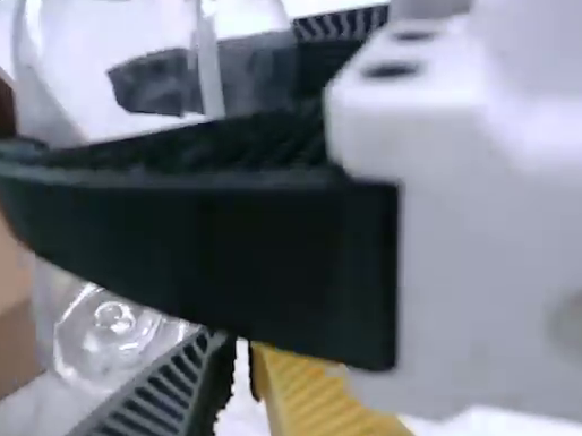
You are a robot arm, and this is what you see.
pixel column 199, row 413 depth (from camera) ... 9cm
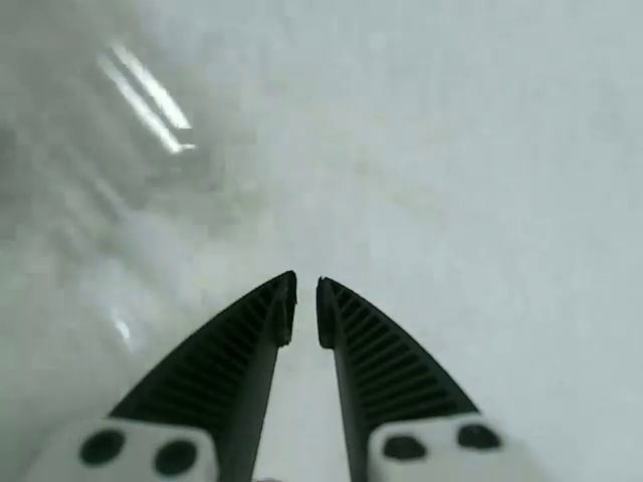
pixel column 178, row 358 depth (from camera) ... 10cm
